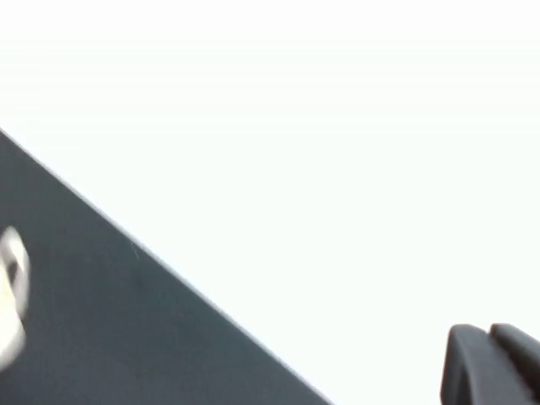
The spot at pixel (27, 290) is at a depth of 55 cm.
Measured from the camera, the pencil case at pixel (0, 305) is 51 cm away.
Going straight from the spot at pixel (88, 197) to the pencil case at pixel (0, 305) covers 17 cm.
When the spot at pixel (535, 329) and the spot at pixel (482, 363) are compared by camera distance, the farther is the spot at pixel (535, 329).
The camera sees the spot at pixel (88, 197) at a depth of 64 cm.
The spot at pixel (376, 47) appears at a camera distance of 56 cm.
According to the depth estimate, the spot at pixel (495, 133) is 57 cm from the camera.
